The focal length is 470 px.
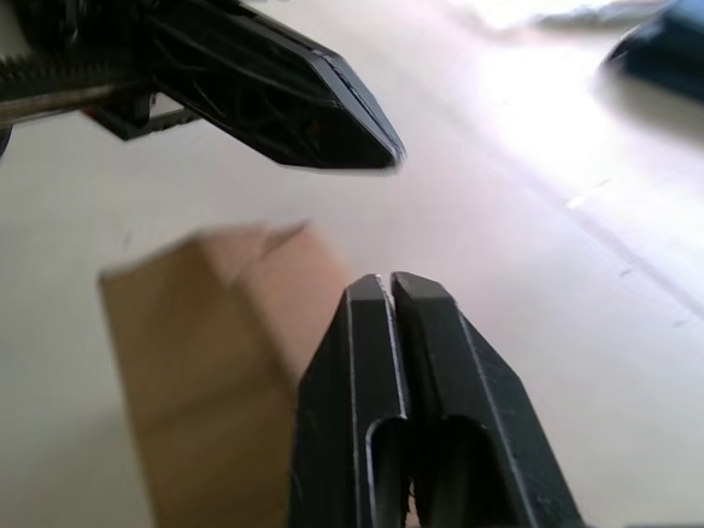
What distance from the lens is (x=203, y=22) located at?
0.117 meters

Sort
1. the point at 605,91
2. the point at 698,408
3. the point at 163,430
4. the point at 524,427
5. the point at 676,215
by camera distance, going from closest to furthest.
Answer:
the point at 524,427 → the point at 163,430 → the point at 698,408 → the point at 676,215 → the point at 605,91

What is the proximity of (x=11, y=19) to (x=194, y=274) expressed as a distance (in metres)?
0.074

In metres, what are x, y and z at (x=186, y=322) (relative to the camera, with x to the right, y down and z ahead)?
(-0.040, 0.014, 0.116)

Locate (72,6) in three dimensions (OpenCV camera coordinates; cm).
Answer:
(-6.6, -6.1, 11.1)

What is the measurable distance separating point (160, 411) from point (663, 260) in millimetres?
236

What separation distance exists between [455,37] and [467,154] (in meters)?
0.181

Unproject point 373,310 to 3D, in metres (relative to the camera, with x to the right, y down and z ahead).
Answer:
(0.004, 0.008, 0.077)

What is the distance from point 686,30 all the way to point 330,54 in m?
0.340

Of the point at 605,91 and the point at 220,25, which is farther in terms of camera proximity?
the point at 605,91

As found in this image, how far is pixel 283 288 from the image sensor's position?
0.390ft

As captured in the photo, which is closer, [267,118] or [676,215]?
[267,118]

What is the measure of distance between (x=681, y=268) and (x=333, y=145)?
20.2cm

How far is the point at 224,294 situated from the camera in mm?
114

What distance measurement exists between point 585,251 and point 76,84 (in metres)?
0.225

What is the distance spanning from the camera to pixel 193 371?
0.360ft

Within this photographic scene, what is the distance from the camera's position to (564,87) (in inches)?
14.24

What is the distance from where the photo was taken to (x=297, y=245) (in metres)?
0.134

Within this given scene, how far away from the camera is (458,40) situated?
0.414 m

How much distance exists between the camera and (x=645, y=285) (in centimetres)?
22.2

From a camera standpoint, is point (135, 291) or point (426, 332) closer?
point (426, 332)

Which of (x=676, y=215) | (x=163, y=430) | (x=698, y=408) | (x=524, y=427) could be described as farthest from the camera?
(x=676, y=215)

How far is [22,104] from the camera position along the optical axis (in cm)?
10.6
